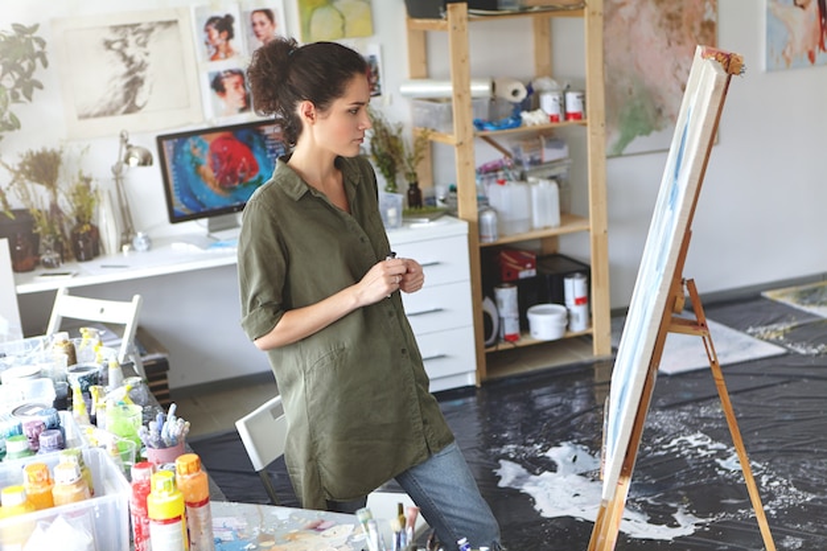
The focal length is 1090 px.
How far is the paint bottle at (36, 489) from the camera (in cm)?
182.1
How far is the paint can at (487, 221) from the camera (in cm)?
485.2
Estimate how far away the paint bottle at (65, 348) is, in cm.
313.3
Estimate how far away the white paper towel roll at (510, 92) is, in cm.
487.5
